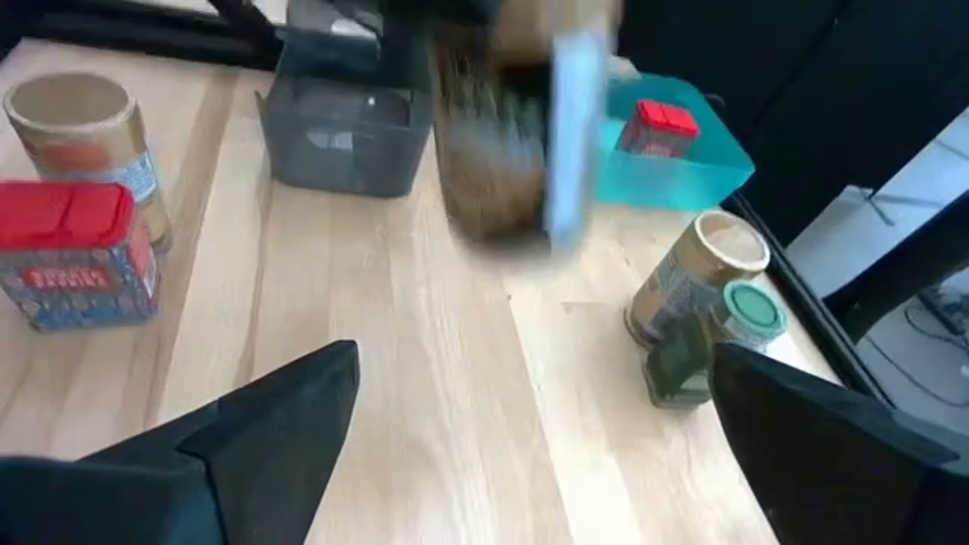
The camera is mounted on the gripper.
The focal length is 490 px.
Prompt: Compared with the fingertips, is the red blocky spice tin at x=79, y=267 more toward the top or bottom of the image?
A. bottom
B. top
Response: B. top

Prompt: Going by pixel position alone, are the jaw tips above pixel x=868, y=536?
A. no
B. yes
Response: B. yes

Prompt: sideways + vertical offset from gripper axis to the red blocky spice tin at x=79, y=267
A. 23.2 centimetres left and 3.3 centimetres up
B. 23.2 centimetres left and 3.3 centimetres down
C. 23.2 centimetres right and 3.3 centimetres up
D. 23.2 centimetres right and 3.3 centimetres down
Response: B. 23.2 centimetres left and 3.3 centimetres down

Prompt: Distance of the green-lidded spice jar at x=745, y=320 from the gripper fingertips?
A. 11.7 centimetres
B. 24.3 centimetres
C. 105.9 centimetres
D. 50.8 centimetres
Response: B. 24.3 centimetres

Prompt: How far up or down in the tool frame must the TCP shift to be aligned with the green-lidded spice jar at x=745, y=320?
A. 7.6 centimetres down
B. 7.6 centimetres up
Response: A. 7.6 centimetres down

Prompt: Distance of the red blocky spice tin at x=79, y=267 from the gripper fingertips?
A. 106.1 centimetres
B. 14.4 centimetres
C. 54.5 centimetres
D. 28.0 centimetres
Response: D. 28.0 centimetres

